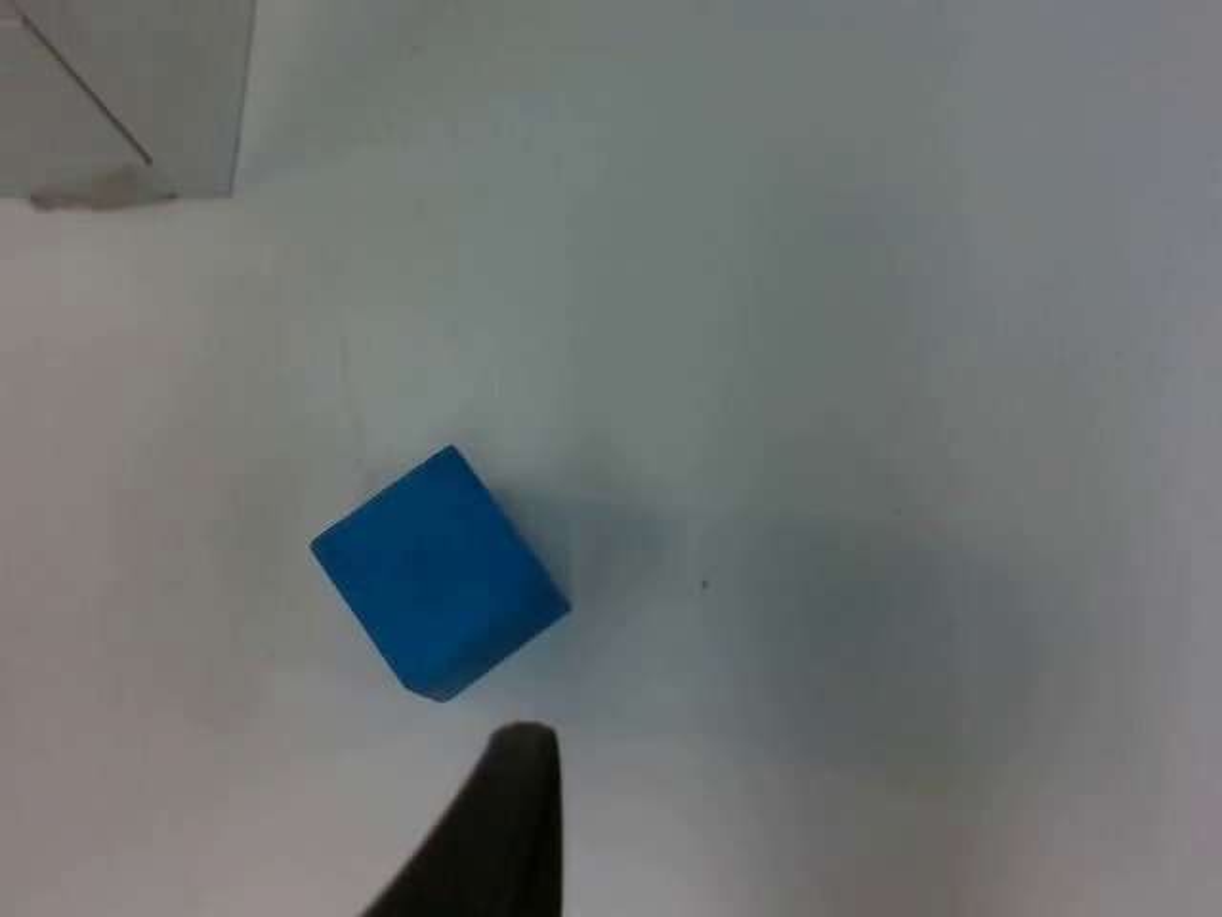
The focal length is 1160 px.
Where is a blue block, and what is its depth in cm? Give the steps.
Position in the image: (447, 591)
Edges: (366, 630), (512, 525)
Apparent span = √((512 - 366)² + (630 - 525)²) = 180 px
Physical span ≈ 4.8 cm
Distance = focal length × physical span / apparent span = 1160 × 4.8 / 180 = 30.9 cm
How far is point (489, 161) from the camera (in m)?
0.40
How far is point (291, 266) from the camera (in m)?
0.40
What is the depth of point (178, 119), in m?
0.37
